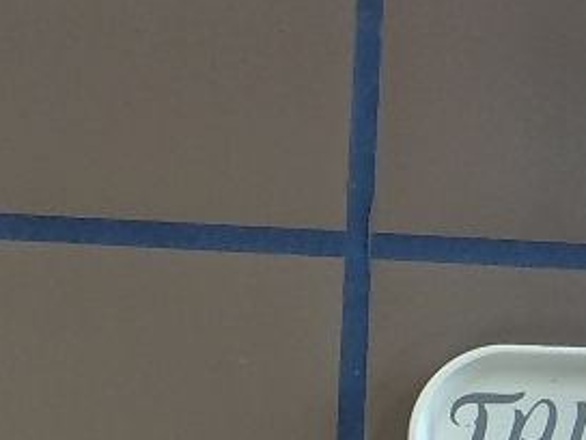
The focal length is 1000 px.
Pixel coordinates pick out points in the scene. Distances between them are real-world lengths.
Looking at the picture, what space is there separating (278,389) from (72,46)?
0.486 feet

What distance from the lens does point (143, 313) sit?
1.190ft

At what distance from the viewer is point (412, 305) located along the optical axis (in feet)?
1.221

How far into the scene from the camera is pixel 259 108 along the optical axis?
1.239ft

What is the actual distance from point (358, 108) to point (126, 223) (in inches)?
3.79

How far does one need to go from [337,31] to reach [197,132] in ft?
0.212

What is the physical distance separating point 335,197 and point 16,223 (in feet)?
0.387

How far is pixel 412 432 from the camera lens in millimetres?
355

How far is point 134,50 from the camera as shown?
1.235ft

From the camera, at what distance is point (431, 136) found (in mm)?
382

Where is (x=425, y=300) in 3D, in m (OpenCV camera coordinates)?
(0.048, 0.030, 0.373)

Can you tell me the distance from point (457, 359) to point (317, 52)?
12.4cm

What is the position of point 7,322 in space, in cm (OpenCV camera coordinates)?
(-10.4, 3.7, 35.7)

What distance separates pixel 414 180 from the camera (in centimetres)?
37.9

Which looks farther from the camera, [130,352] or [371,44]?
[371,44]

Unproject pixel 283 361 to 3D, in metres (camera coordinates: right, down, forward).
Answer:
(-0.003, 0.052, 0.365)

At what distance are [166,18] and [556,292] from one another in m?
0.176

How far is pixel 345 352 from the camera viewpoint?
0.367m

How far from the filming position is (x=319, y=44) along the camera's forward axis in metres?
0.383
